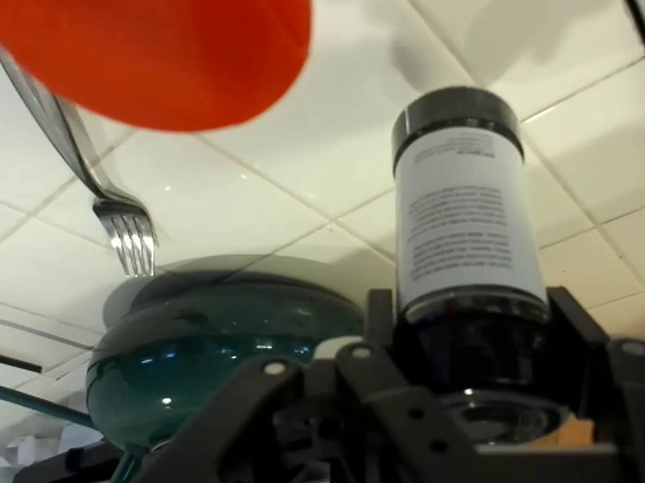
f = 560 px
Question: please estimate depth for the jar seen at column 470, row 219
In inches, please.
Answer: 6.1 in.

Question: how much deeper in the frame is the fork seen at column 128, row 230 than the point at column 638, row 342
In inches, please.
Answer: 7.4 in.

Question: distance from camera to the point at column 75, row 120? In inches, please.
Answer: 10.0 in.

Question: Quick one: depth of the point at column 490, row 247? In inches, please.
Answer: 5.9 in.

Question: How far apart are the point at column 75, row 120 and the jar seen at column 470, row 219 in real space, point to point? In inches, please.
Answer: 7.2 in.

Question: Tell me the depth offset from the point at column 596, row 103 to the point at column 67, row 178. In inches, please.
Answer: 1.8 in.

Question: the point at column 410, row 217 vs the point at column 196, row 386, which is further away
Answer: The point at column 196, row 386.

